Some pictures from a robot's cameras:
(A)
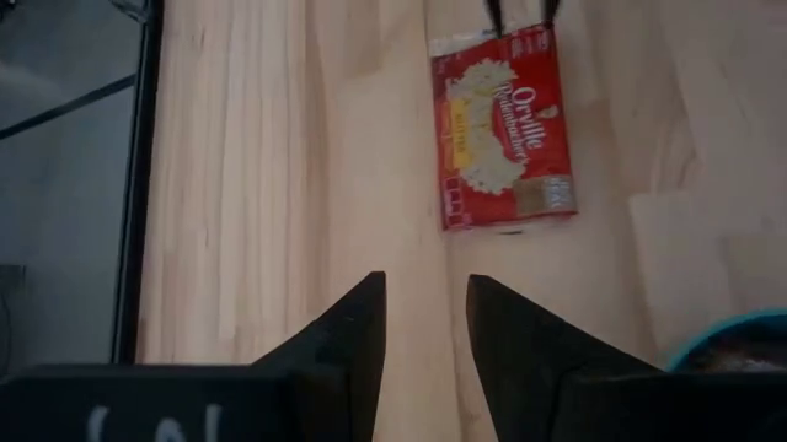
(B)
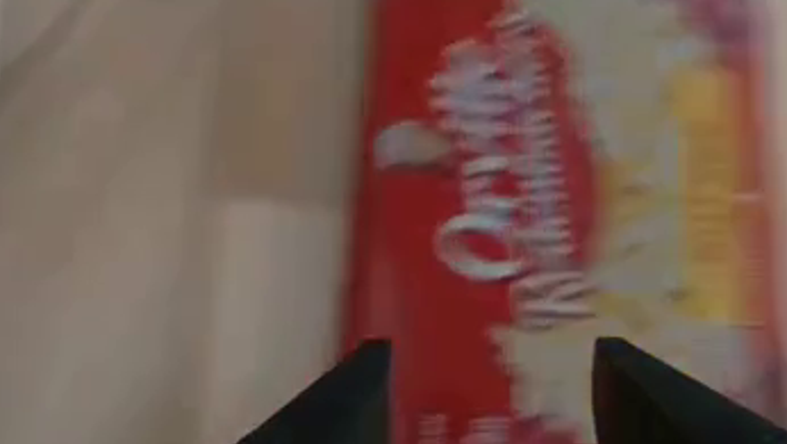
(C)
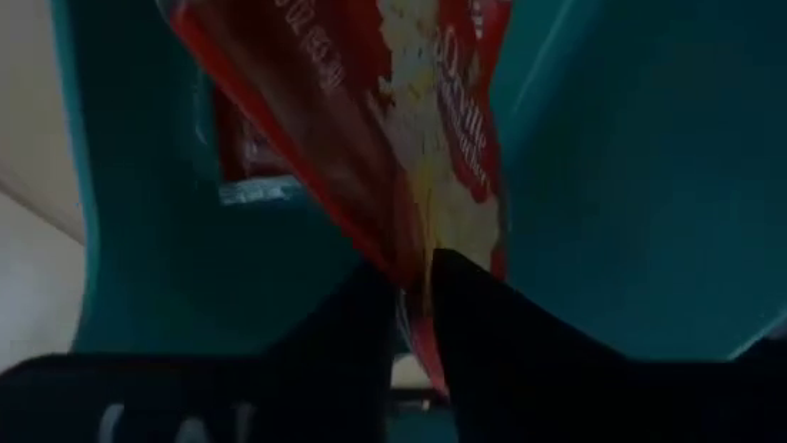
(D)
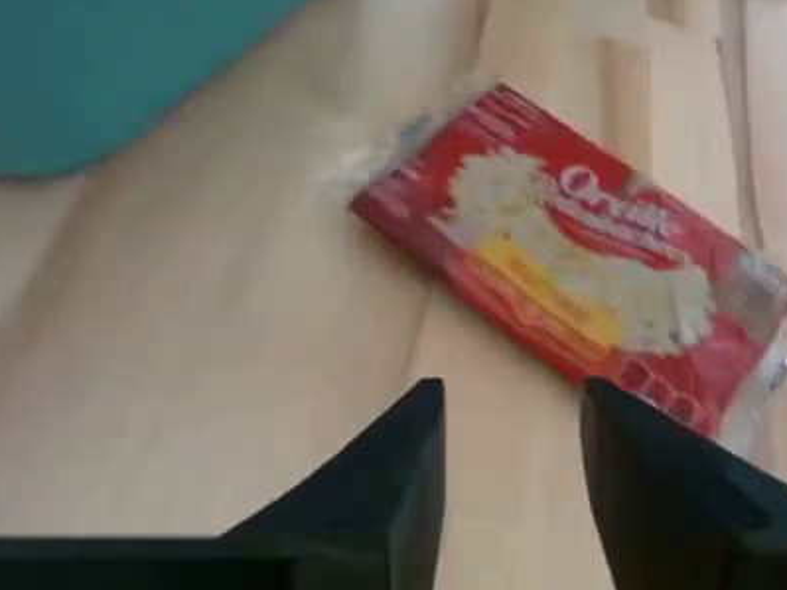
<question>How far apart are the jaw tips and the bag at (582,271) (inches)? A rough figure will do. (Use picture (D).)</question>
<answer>about 6 inches</answer>
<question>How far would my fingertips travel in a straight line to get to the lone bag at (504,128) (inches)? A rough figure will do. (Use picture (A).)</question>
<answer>about 9 inches</answer>
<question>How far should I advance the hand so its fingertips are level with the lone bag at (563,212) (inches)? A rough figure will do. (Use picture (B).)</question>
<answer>about 2 inches</answer>
